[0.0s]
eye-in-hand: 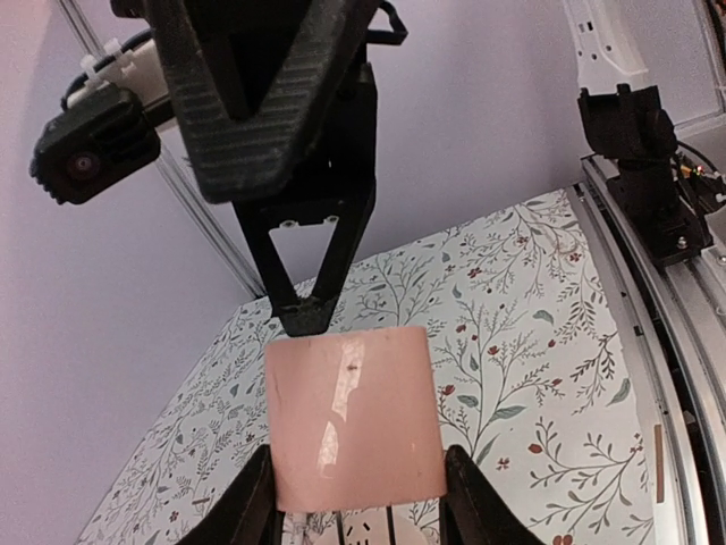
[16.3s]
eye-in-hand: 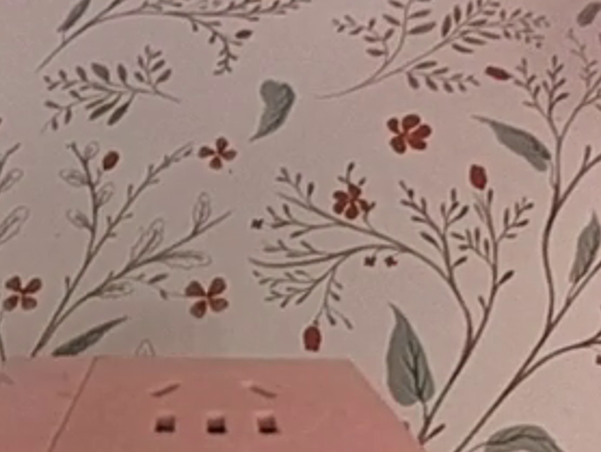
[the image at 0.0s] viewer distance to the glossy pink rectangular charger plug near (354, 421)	8.1 centimetres
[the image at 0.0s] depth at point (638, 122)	26.7 centimetres
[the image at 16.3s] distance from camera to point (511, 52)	28.2 centimetres
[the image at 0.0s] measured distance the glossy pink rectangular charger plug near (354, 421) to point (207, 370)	65.9 centimetres
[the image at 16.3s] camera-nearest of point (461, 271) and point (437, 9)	Point (461, 271)
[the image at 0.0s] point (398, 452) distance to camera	7.9 centimetres
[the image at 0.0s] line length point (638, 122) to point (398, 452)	34.9 centimetres
